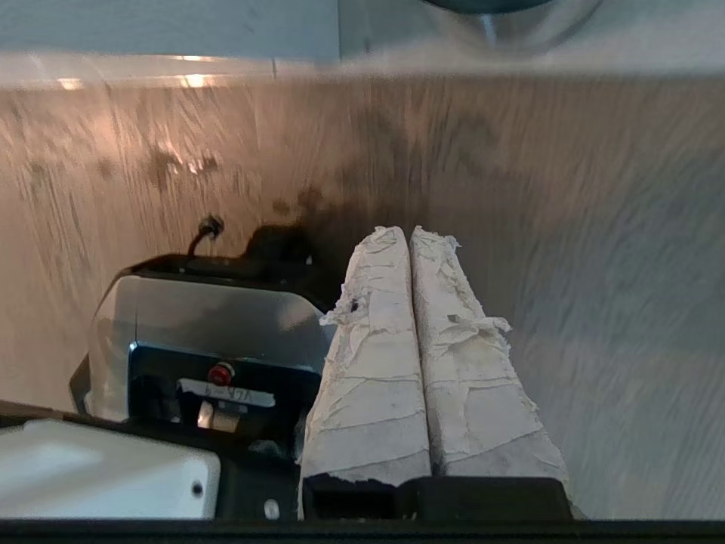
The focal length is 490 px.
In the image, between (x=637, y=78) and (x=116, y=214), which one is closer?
(x=637, y=78)

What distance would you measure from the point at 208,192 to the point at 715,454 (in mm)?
867

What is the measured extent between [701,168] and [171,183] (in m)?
0.763

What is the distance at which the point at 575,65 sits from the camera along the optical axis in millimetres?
586

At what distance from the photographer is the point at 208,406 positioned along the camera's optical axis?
2.069 ft

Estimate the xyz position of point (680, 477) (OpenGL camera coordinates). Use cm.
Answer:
(47.8, -30.9, -72.4)

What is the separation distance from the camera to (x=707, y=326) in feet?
2.107

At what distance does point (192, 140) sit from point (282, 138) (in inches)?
6.19

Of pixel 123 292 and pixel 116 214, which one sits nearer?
pixel 123 292

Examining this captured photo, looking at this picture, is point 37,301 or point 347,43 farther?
point 37,301

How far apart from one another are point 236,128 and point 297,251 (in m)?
0.213

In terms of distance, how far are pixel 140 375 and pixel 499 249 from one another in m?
0.519

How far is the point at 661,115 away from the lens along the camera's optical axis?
1.896 ft

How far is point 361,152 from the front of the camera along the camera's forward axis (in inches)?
27.56

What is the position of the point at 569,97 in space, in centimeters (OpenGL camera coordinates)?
(25.5, 21.6, -60.0)

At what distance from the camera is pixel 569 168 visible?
627mm

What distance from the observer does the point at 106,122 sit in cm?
81.1

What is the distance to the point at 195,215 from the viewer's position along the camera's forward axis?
822 mm

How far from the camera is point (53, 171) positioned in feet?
2.870

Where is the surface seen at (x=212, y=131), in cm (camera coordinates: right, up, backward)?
(-23.4, 21.7, -75.9)

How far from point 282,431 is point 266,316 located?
15.9 cm
